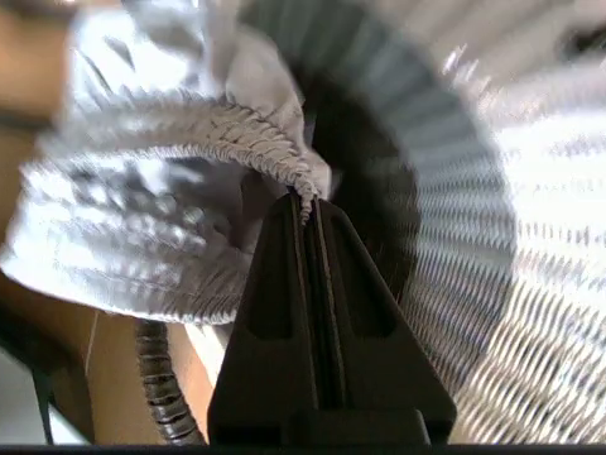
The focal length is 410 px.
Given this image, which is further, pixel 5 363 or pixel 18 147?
pixel 18 147

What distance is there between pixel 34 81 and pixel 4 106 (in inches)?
2.01

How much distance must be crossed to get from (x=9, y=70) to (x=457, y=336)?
0.640 m

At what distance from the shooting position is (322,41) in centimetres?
45.5

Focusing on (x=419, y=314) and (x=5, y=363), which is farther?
(x=419, y=314)

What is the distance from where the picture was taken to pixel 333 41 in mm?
445

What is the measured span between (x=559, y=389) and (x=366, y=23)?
1.181 feet

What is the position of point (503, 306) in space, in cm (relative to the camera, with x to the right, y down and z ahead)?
(19.7, 7.8, 41.6)

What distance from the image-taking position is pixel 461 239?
1.587 feet

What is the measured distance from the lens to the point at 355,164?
0.627 meters

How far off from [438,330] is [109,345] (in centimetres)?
44.3

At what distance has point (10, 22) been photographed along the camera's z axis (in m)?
0.492

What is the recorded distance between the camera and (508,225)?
428 millimetres

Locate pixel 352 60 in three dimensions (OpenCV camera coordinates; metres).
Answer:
(0.055, -0.185, 0.456)

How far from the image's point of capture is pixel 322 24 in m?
0.432

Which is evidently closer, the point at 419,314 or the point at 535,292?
the point at 535,292

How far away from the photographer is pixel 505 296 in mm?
414

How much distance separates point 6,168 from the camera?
20.25 inches

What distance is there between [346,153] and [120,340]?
430mm

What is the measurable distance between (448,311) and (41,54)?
1.992 feet

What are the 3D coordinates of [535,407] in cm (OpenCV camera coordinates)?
(19.2, 14.9, 34.9)
